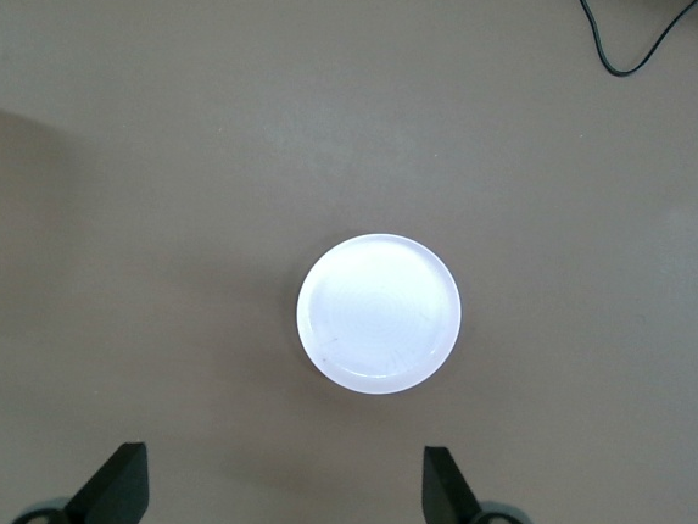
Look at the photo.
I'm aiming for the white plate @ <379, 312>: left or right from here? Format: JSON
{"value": "right"}

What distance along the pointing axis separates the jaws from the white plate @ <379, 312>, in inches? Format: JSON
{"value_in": 15.2}

